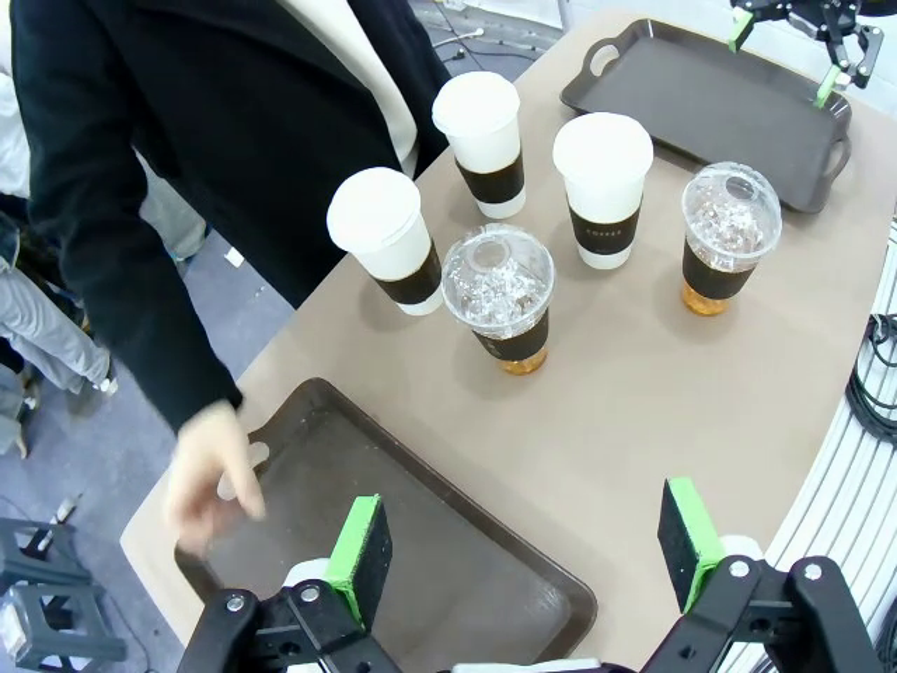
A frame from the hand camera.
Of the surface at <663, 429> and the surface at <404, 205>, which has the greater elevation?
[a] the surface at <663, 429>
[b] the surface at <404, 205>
b
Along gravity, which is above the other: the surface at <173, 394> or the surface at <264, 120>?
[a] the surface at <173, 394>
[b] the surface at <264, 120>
b
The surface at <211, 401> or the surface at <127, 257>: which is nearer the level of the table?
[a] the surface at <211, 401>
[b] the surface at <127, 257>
a
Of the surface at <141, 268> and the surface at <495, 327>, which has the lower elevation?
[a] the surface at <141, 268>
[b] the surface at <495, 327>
b
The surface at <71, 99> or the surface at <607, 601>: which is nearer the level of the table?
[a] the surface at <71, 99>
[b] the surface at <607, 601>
b
